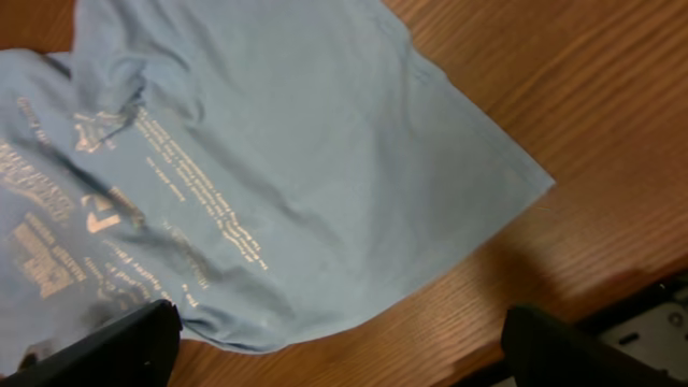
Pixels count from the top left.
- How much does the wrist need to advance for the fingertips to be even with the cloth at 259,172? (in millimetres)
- It's 235 mm.
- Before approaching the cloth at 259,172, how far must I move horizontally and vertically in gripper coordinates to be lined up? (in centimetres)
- Move the gripper 7.8 cm to the left and 4.9 cm down.
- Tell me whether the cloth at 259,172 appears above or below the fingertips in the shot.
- In the shot, the cloth at 259,172 is above the fingertips.
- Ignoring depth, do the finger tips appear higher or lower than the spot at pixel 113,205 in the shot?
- In the shot, the finger tips appear lower than the spot at pixel 113,205.
